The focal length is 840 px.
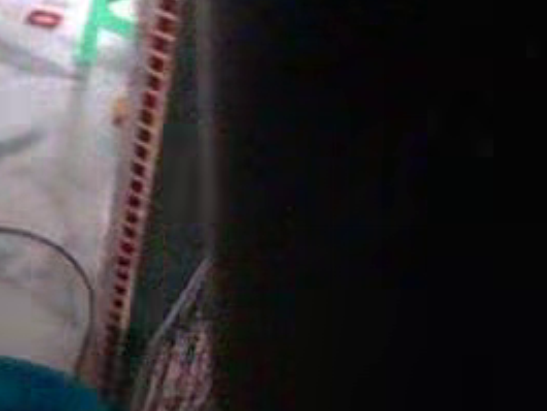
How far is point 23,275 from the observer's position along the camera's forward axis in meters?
1.167

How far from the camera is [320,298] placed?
5.9 centimetres

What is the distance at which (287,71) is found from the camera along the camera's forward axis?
0.053m

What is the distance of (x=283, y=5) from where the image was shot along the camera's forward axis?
52mm

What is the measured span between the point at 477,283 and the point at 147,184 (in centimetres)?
72.9

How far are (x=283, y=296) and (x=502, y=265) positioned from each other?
0.59 inches

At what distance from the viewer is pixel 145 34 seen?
2.485 feet

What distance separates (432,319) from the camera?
0.196 feet

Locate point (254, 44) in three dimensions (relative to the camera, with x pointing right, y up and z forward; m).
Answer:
(-0.001, 0.010, 0.053)

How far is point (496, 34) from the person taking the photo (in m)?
0.052

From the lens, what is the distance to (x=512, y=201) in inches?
2.19

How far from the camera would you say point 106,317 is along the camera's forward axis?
0.881 metres

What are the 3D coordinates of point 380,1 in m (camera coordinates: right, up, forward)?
(0.007, 0.013, 0.051)

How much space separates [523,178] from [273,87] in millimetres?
17

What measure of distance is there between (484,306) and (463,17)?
0.020 meters

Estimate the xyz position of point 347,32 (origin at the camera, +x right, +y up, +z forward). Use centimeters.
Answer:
(0.5, 1.1, 5.2)
